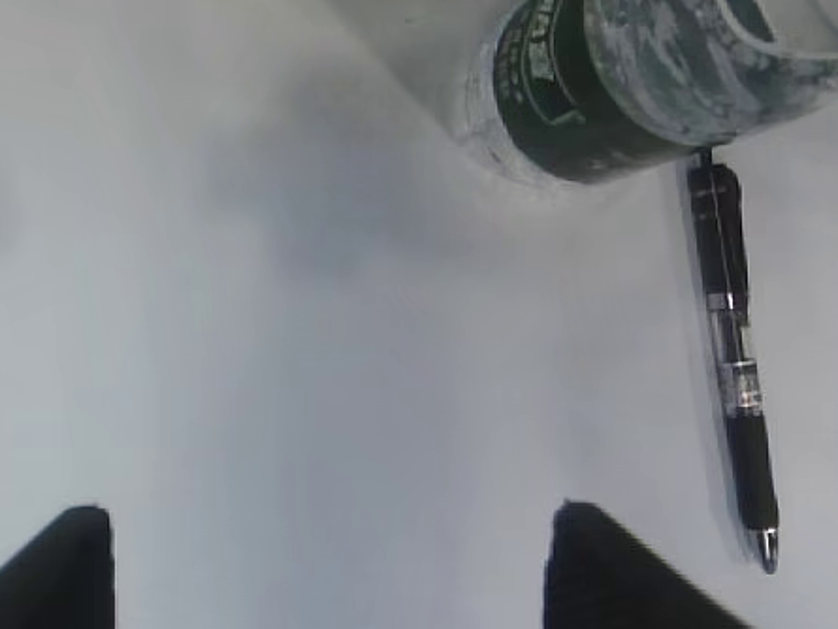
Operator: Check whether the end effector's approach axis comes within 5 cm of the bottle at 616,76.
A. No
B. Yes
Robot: A
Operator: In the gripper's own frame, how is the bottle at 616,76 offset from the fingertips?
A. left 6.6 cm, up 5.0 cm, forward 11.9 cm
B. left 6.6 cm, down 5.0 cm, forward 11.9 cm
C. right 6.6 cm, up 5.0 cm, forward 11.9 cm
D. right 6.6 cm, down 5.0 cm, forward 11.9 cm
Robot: C
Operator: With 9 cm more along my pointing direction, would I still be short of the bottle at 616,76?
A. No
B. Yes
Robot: B
